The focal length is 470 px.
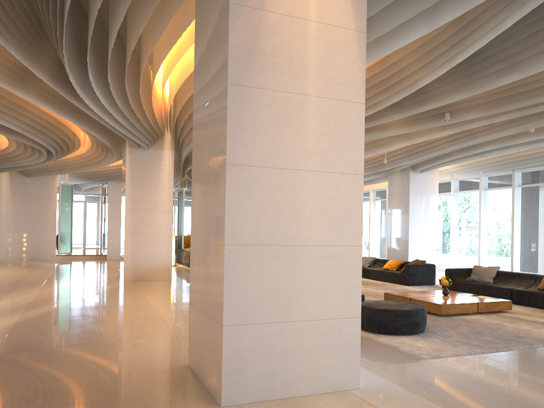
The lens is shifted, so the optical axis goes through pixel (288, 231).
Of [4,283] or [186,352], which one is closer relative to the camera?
[186,352]

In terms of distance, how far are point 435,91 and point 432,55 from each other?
163cm

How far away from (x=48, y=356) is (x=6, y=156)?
543 inches

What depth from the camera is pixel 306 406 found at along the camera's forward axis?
12.1 feet

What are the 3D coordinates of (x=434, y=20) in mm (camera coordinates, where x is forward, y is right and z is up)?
(4905, 1520, 2189)

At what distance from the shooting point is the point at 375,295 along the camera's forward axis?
1044 cm

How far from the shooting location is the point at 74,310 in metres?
7.80

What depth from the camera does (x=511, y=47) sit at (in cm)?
617

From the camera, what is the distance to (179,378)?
4.32 metres

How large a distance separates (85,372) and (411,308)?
4064mm

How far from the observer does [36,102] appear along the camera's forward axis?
8137mm

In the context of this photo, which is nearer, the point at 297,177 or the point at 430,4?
the point at 297,177

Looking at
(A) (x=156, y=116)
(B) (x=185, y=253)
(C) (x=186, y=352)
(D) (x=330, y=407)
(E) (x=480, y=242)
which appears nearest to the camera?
(D) (x=330, y=407)

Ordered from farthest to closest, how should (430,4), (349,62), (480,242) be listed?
(480,242) > (430,4) > (349,62)

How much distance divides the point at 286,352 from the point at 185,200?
27378mm

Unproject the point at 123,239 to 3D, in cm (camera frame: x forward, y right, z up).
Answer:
(1269, -444, -22)

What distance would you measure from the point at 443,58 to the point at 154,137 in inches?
323

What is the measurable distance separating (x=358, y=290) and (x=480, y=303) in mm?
4826

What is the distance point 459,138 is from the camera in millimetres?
11133

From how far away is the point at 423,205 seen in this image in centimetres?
1635

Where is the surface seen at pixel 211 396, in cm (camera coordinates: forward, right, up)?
(387, -63, -136)

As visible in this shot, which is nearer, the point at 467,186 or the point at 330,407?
the point at 330,407

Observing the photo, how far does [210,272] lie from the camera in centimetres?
402
